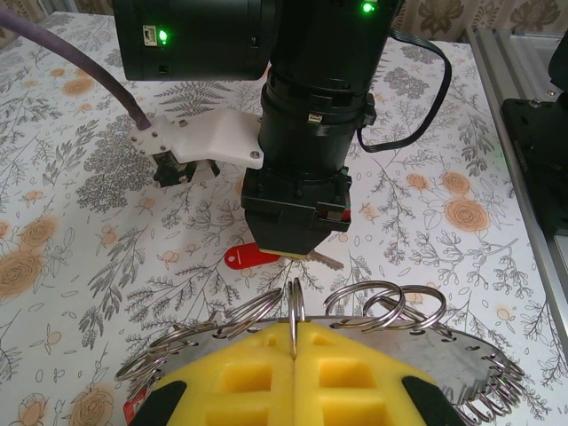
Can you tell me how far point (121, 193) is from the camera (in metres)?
0.340

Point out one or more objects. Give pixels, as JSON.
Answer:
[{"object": "keyring", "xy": [444, 351]}]

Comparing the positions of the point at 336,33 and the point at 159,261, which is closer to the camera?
the point at 336,33

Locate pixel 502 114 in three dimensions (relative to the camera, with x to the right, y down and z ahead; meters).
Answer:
(0.263, -0.120, 0.417)

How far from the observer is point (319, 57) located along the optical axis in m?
0.155

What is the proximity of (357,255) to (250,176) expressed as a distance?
135 millimetres

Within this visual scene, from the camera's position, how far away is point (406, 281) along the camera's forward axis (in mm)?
280

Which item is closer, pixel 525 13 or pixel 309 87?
pixel 309 87

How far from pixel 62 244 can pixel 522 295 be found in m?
0.388

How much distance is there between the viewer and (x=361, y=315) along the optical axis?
0.260 meters

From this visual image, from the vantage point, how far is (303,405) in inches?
2.22

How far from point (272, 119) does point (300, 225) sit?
2.48 inches

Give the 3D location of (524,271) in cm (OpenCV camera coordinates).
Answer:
(19.7, 4.8, 28.5)

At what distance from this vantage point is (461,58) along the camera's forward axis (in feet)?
1.641

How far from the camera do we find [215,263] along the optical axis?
0.292 metres

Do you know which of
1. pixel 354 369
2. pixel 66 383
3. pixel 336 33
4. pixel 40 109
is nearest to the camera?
pixel 354 369

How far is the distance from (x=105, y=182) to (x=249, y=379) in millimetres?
336

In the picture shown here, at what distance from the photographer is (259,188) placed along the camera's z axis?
196 millimetres
